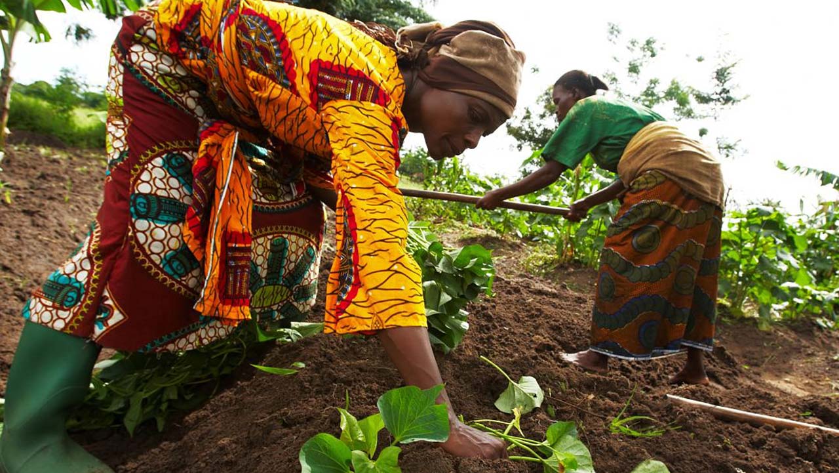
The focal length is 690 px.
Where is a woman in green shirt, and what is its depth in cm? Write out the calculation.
Location: (641, 229)
Opposite edges: (593, 75), (686, 380)
Apparent size = √((686 − 593)² + (380 − 75)²) = 319 px
Actual size ≈ 138.3 cm
Depth = focal length × actual size / apparent size = 690 × 138.3 / 319 = 299.1 cm
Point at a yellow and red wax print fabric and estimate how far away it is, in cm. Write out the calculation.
Location: (658, 273)
Opposite edges: (643, 357), (674, 182)
Apparent size = √((674 − 643)² + (357 − 182)²) = 178 px
Actual size ≈ 76.6 cm
Depth = focal length × actual size / apparent size = 690 × 76.6 / 178 = 296.9 cm
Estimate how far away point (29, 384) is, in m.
1.928
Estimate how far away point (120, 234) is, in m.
2.010
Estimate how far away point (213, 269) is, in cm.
207.8
